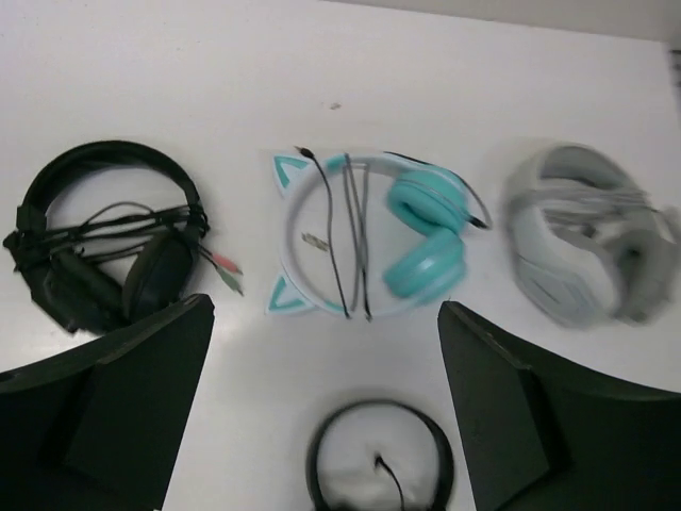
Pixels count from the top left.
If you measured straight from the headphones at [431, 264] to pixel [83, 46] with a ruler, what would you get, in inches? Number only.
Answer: 17.1
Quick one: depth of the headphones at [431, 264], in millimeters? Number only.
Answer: 400
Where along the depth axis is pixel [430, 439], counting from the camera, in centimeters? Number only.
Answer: 44.1
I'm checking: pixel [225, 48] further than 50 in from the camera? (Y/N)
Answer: N
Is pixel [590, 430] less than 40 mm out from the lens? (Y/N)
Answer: N
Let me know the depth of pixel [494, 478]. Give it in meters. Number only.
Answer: 0.097
